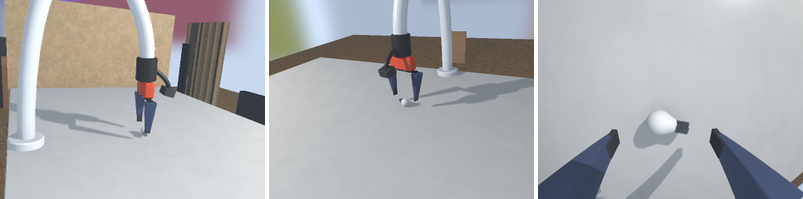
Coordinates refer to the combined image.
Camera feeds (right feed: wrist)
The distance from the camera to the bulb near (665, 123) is 11 centimeters.
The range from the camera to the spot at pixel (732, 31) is 12 centimeters.
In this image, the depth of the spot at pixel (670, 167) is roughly 16 centimeters.
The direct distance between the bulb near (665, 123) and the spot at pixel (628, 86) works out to 6 centimeters.
